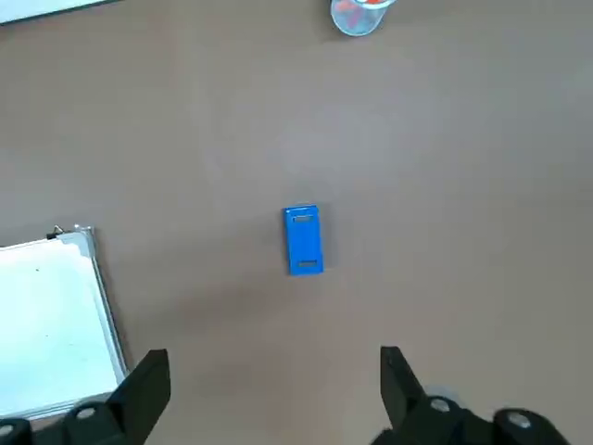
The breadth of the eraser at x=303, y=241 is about 6 centimetres.
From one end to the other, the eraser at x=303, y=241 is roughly 11 centimetres.
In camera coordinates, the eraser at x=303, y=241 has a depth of 55 centimetres.
